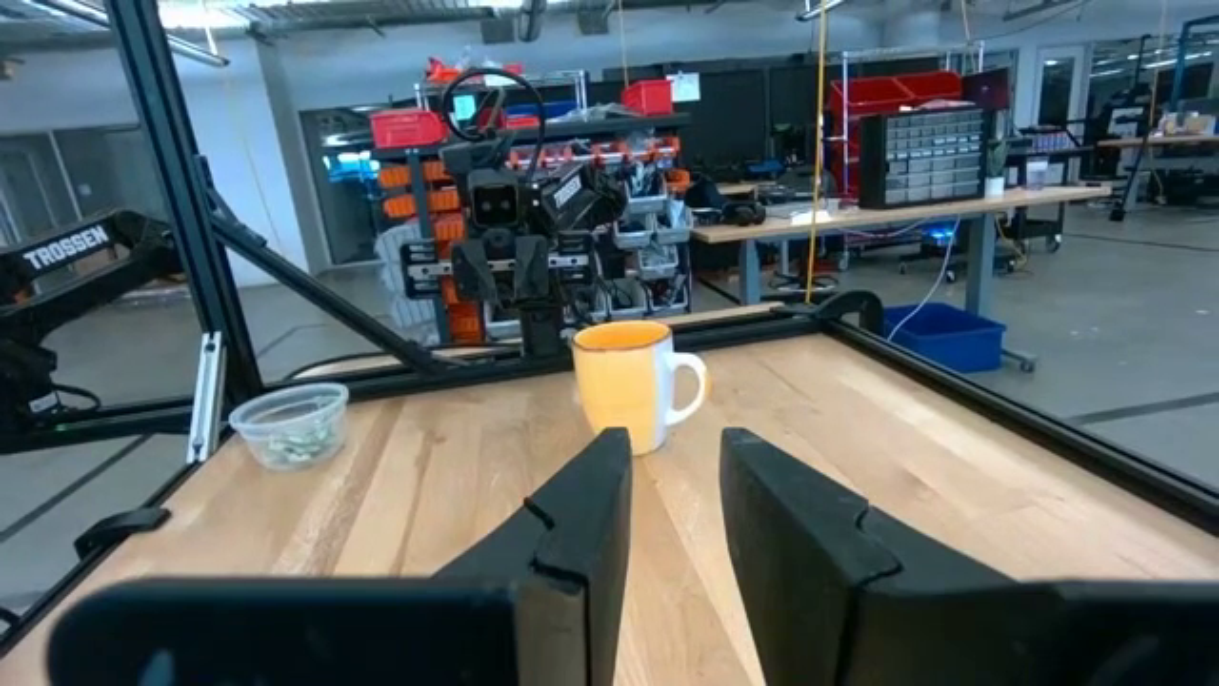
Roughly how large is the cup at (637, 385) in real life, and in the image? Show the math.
Real size: about 11.6 cm
Edges: (582, 330), (675, 423)
Size in pixels = sqrt((675 - 582)^2 + (423 - 330)^2) = 132 px
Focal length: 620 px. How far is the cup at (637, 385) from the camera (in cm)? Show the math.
Depth = focal length * real size / size in pixels = 620 * 11.6 / 132 = 54.5 cm
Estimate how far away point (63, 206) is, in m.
4.79
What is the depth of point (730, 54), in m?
5.17
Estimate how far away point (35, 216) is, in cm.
474.4
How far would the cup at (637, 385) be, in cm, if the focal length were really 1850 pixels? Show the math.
Depth = focal length * real size / size in pixels = 1850 * 11.6 / 132 = 162.6 cm
